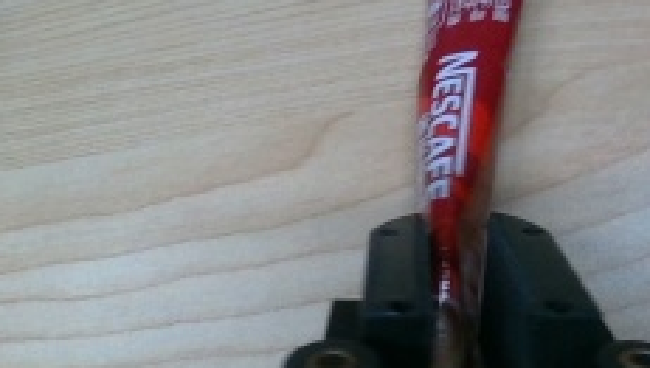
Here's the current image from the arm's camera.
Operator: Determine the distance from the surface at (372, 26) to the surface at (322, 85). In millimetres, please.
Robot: ~22 millimetres
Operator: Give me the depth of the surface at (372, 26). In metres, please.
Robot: Maybe 0.162 metres.
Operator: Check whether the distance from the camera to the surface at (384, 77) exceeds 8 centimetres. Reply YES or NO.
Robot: YES
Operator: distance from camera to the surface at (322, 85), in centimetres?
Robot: Depth: 15.7 centimetres.
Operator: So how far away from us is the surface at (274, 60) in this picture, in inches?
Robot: Its depth is about 6.5 inches.
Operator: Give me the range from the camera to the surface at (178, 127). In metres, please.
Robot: It's roughly 0.163 metres from the lens.
